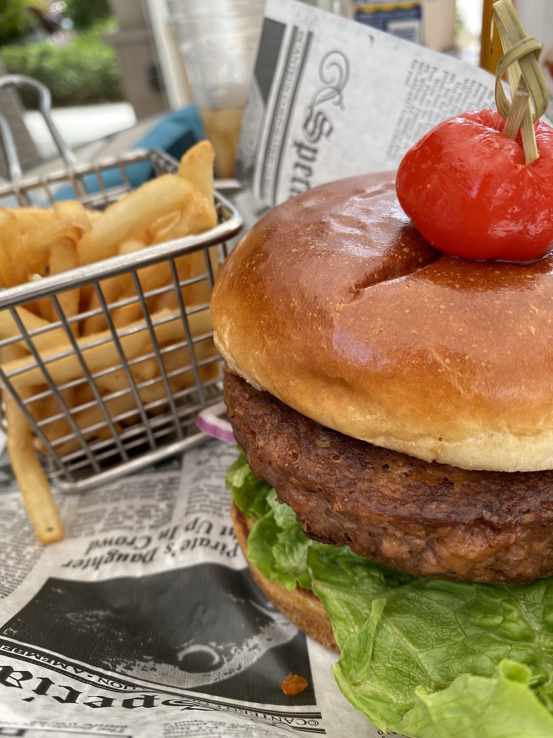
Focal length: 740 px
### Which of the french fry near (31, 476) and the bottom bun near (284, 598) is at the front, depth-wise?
the bottom bun

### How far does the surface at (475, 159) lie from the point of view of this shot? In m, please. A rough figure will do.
0.17 metres

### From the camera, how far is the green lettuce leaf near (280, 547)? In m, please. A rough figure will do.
0.21 metres

